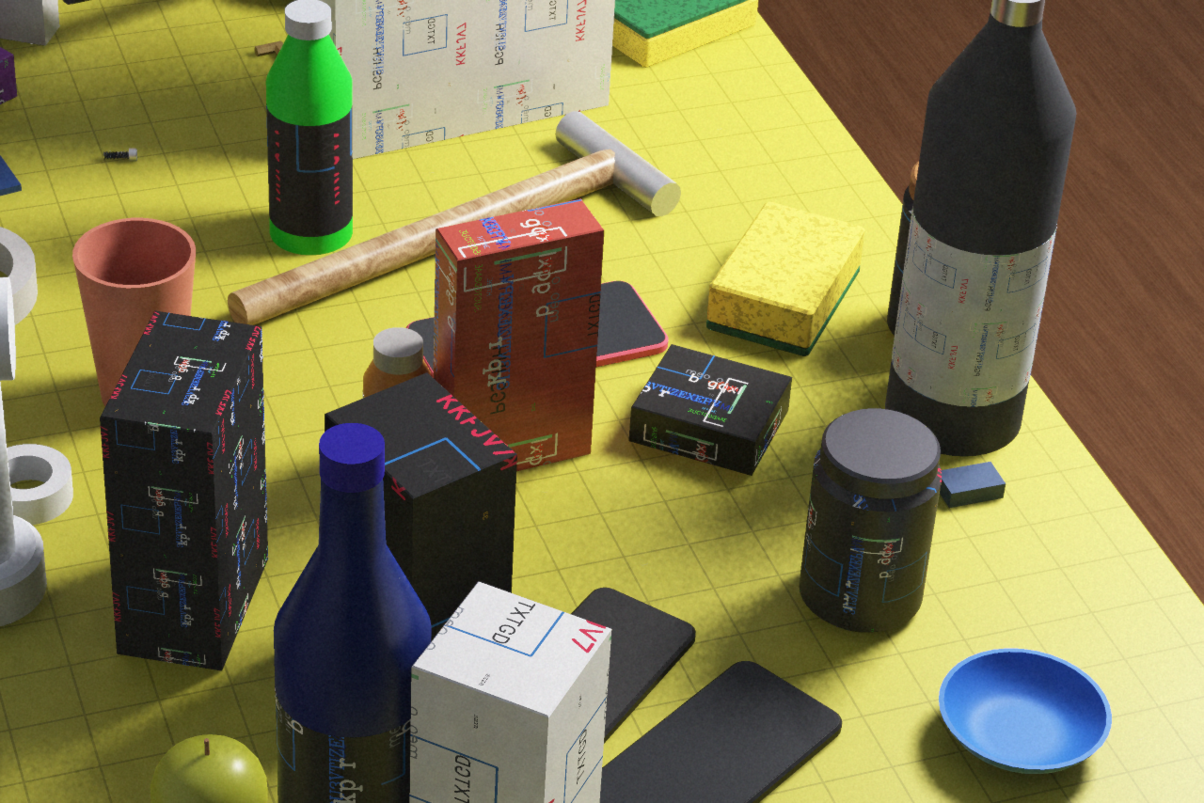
Q1. Next: the box at pixel (522, 325) or the bolt at pixel (128, 154), which is closer to the camera?
a. the box
b. the bolt
A1. a.

Q2. Next: the spot at pixel (358, 637) or the spot at pixel (812, 152), which is closer to the camera?
a. the spot at pixel (812, 152)
b. the spot at pixel (358, 637)
A2. b.

Q3. Next: the spot at pixel (619, 32) or the spot at pixel (288, 572), which is closer to the camera?
a. the spot at pixel (619, 32)
b. the spot at pixel (288, 572)
A3. b.

Q4. Next: the spot at pixel (461, 742) or the spot at pixel (957, 704), which is closer to the camera?
a. the spot at pixel (957, 704)
b. the spot at pixel (461, 742)
A4. b.

Q5. How far off is the spot at pixel (452, 459) from whoever took this picture?
a. 0.75 meters
b. 3.22 meters
c. 1.55 meters
A5. c.

